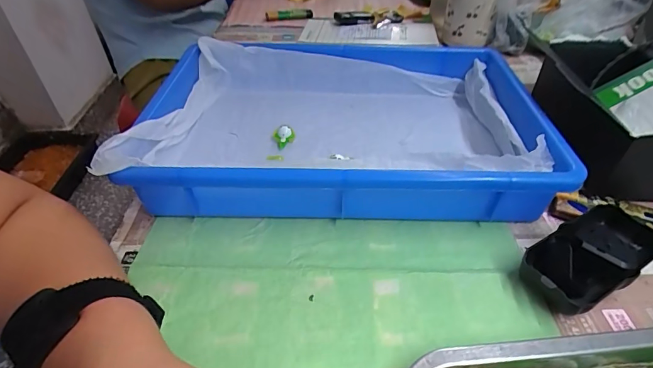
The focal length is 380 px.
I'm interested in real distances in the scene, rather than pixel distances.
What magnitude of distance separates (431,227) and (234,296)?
166 mm

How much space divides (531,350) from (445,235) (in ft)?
0.352

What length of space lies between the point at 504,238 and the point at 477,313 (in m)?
0.078

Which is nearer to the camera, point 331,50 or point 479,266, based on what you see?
point 479,266

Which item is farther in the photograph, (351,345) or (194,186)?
(194,186)

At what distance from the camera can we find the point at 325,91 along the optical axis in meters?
0.480

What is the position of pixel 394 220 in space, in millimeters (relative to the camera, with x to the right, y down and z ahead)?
(58, 31, 323)

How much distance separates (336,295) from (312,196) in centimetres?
7.6

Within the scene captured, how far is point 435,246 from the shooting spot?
299 millimetres

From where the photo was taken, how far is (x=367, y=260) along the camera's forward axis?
11.44 inches

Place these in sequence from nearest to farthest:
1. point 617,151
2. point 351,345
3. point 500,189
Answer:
point 351,345 < point 500,189 < point 617,151

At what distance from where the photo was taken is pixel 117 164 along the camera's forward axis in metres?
0.283

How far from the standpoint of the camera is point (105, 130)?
2071 mm

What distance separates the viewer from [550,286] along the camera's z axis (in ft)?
0.797

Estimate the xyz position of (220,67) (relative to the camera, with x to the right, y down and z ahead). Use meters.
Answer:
(-0.131, -0.144, 0.476)

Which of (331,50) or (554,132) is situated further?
(331,50)

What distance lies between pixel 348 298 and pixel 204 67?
1.142 ft

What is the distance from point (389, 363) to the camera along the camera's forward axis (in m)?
0.234

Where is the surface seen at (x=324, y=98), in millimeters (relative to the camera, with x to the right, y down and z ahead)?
(-3, -106, 475)

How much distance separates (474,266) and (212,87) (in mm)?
369

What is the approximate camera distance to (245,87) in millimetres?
488

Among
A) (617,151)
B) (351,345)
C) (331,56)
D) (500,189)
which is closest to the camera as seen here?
(351,345)

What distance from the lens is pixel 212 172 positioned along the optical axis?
0.916 ft
